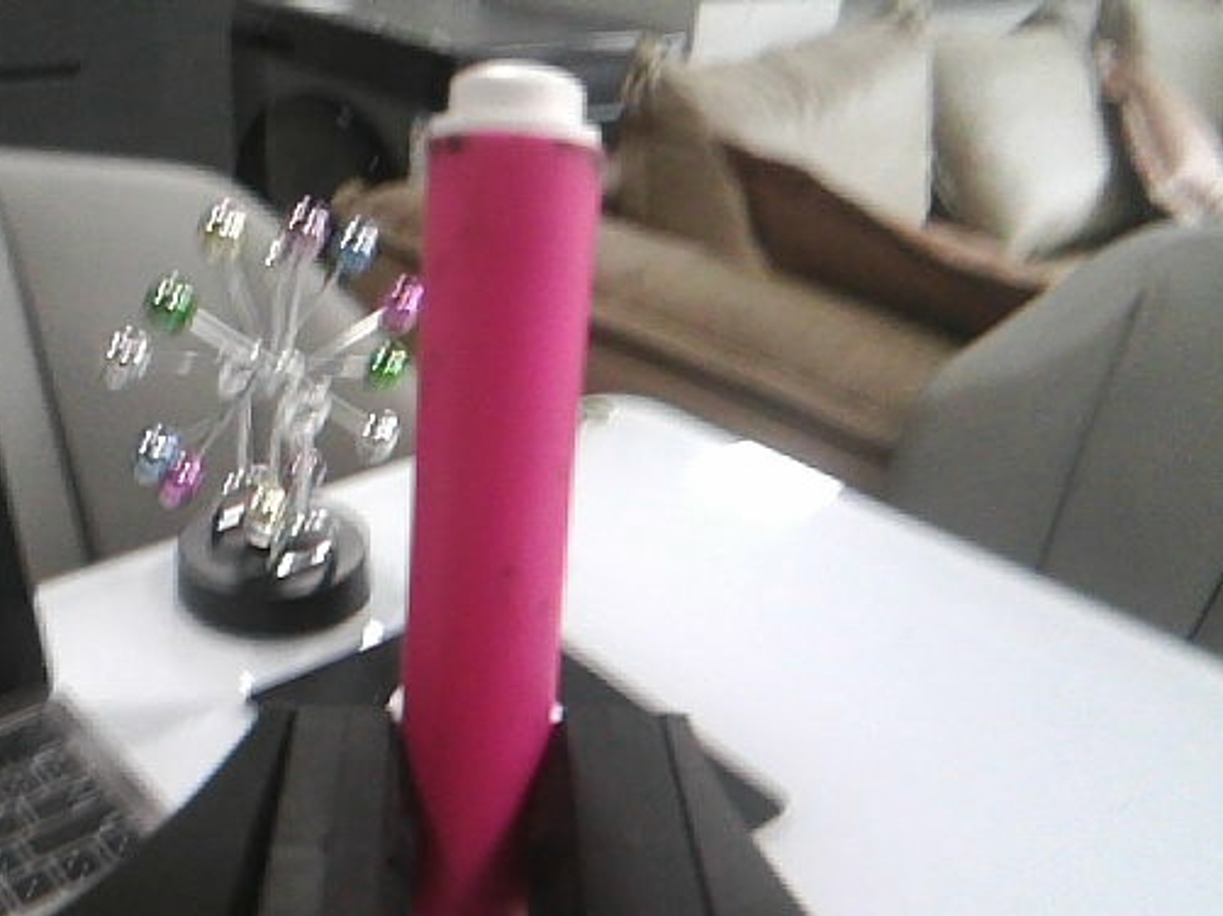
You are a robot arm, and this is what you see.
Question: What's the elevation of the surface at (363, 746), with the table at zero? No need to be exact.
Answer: 30 cm

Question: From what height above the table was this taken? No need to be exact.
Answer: 38 cm

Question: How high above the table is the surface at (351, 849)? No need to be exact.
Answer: 31 cm

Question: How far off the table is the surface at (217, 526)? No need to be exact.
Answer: 4 cm

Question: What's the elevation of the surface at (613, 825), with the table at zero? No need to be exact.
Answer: 31 cm

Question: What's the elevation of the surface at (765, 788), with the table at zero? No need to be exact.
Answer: 0 cm

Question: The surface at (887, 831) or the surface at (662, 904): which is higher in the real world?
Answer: the surface at (662, 904)

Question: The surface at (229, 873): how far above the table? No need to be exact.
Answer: 31 cm

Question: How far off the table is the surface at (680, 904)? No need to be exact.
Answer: 31 cm

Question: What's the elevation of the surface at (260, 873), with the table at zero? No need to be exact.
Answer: 31 cm

